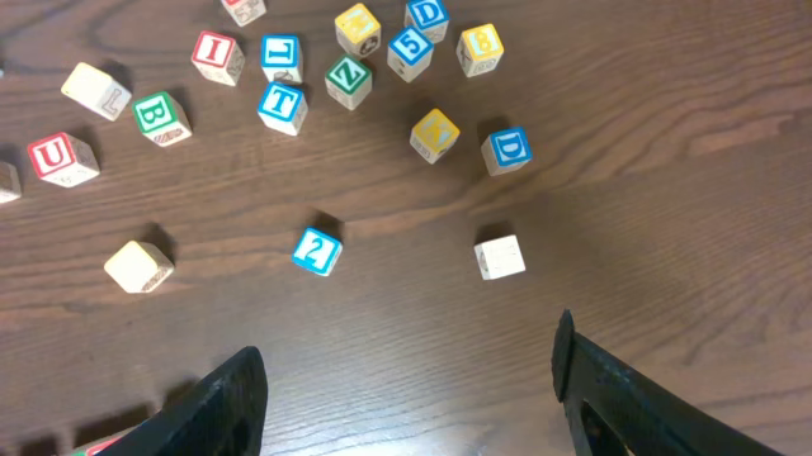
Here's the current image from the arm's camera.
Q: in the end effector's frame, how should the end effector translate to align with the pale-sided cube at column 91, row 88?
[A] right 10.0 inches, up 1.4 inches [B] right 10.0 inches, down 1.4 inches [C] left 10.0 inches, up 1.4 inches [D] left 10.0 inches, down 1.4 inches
[C] left 10.0 inches, up 1.4 inches
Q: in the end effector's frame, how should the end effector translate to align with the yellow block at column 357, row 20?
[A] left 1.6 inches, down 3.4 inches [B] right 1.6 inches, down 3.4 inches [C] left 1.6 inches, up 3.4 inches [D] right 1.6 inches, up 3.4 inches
[C] left 1.6 inches, up 3.4 inches
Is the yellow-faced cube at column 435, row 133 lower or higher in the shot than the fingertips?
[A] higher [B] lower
[A] higher
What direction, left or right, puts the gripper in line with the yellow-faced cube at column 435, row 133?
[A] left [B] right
[B] right
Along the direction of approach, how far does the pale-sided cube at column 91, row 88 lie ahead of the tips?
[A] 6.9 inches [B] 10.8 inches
[B] 10.8 inches
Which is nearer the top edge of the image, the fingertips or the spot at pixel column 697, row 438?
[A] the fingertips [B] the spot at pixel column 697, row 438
[A] the fingertips
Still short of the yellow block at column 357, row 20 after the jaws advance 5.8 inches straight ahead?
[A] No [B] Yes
[B] Yes
